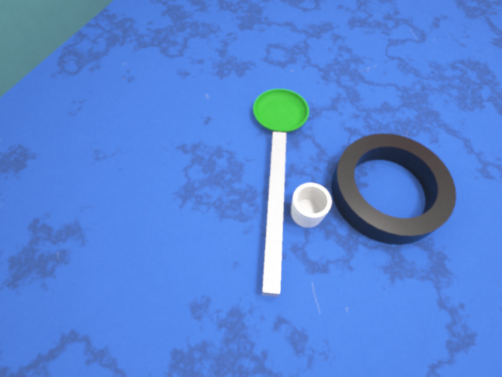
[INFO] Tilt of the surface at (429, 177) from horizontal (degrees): 90°
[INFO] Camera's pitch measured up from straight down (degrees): 29°
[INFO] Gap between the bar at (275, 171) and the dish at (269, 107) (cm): 0.6 cm
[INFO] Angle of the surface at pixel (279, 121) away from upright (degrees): 90°
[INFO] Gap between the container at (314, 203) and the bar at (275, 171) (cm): 0.8 cm
